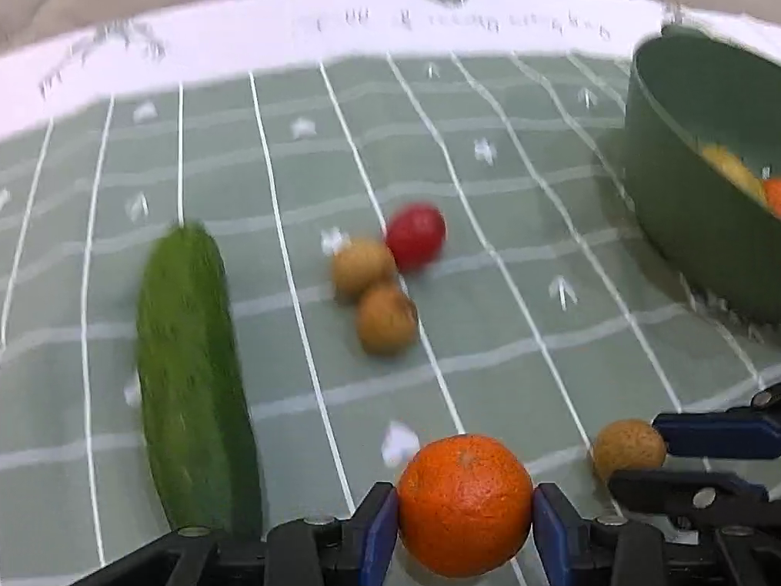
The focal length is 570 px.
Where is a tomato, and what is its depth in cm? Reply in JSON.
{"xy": [416, 236], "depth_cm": 23.9}
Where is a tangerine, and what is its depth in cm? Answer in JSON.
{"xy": [464, 514], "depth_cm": 14.0}
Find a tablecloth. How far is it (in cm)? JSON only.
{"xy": [45, 247], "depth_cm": 22.1}
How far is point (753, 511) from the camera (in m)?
0.135
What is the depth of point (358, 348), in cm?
22.9
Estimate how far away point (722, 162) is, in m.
0.248
